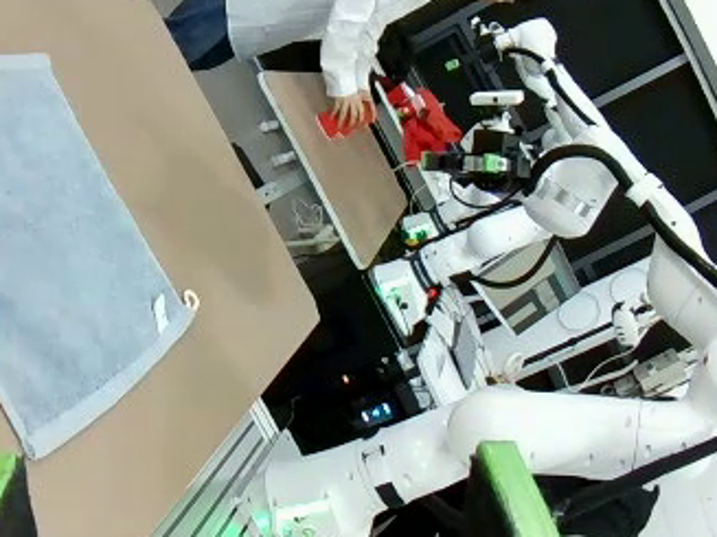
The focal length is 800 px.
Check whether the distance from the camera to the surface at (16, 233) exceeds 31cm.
yes

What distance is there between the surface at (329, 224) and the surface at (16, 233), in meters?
1.768m

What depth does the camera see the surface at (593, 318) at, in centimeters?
327.9cm

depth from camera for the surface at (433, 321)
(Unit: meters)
2.803m

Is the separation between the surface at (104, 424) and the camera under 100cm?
yes

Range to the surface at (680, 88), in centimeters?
416.0cm

